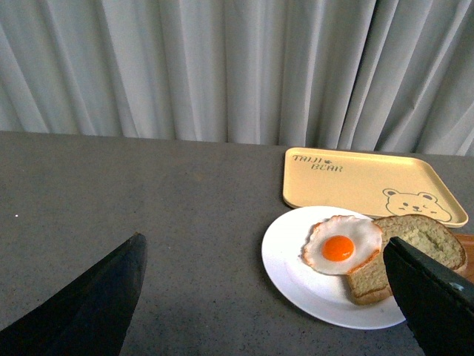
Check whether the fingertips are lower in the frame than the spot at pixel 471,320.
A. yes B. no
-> B
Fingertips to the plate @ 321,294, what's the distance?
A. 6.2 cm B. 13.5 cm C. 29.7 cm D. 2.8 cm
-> C
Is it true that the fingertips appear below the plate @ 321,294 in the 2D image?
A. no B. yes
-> A
